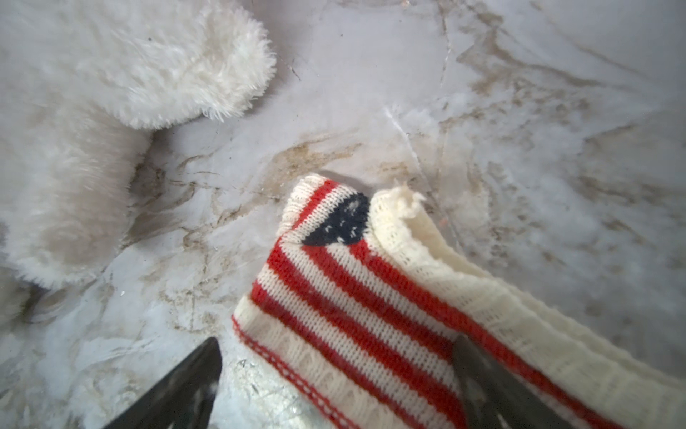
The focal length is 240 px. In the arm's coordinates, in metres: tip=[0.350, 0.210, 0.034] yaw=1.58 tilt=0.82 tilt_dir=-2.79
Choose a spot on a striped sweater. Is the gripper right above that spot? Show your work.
Striped sweater: at (353, 313)
Spot straight below the gripper: (342, 344)
Gap right in the image ≈ 0.005 m
Gap up in the image ≈ 0.012 m
Image right, in the arm's axes = (cos(yaw), sin(yaw)) = (cos(1.58), sin(1.58)) = (-0.009, 1.000)
Image up, in the arm's axes = (-sin(yaw), cos(yaw)) = (-1.000, -0.009)
Move = gap right * image right + gap up * image up = 0.005 * (-0.009, 1.000) + 0.012 * (-1.000, -0.009) = (-0.012, 0.005) m
Goal = tip + move = (0.350, 0.210) + (-0.012, 0.005) = (0.338, 0.215) m
Distance to move = sqrt((-0.012)^2 + 0.005^2) = 0.013 m
Lined up (within 0.02 m)? 0.013 < 0.02, so yes
